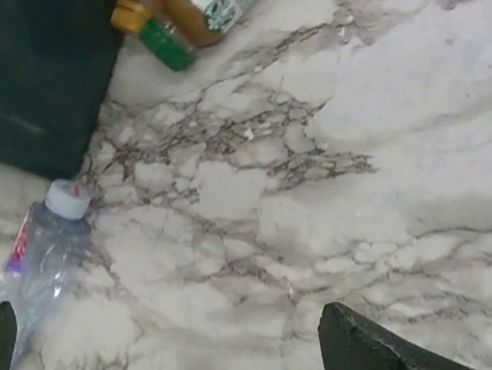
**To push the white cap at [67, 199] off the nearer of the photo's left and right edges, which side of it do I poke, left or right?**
Right

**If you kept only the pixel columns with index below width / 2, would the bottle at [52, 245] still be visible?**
Yes

